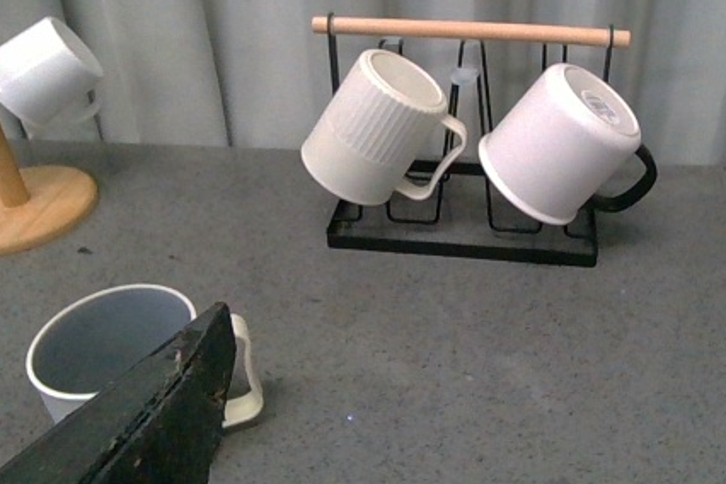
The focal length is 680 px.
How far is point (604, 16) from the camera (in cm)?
63.5
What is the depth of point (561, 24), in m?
0.656
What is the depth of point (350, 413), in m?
0.426
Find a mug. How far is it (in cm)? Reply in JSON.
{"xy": [570, 133], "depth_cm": 46.5}
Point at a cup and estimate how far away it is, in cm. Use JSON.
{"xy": [387, 108], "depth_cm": 48.3}
